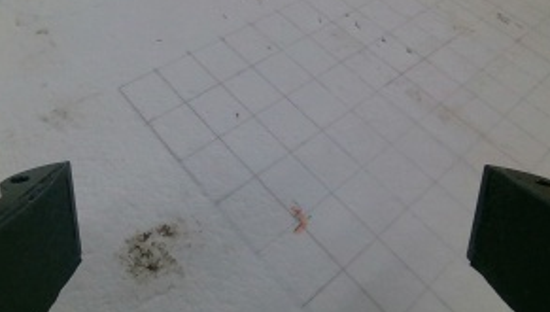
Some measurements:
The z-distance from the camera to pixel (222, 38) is 8.1 inches.
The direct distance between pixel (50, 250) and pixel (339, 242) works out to 4.1 inches.
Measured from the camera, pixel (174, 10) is 8.3 inches away.
